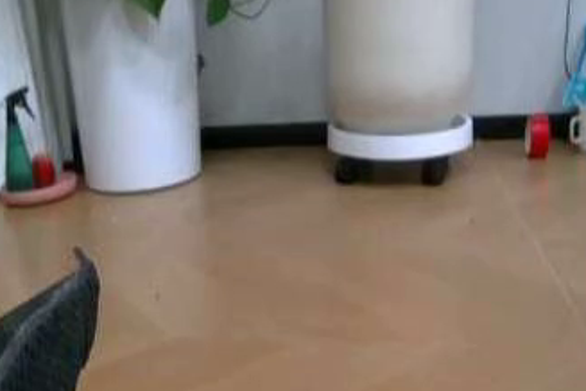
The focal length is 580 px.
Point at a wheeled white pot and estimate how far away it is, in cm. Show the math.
Pixel: (398, 20)
Edge pixels: (324, 39), (471, 42)
Size in the image = sqrt((471 - 324)^2 + (42 - 39)^2) = 147 px
Actual size: about 37.3 cm
Distance from the camera = focal length * actual size / size in the image = 580 * 37.3 / 147 = 147.2 cm
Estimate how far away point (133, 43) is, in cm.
155.0
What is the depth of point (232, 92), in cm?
208.0
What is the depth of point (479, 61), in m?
1.89
